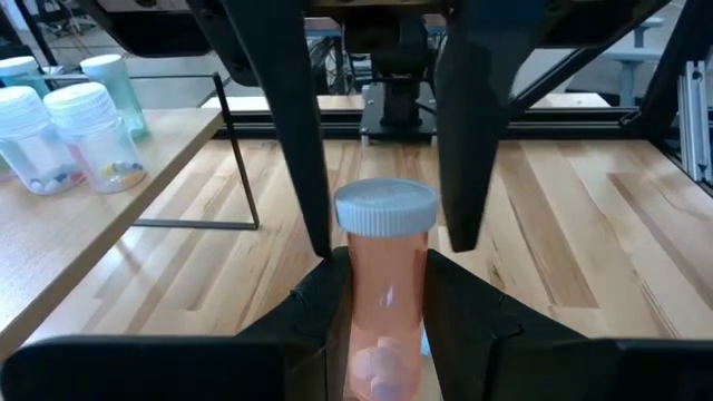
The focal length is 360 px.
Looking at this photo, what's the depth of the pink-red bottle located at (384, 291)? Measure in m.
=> 0.093
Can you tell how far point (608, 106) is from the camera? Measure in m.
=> 0.562
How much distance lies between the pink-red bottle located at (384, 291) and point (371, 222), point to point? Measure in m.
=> 0.019
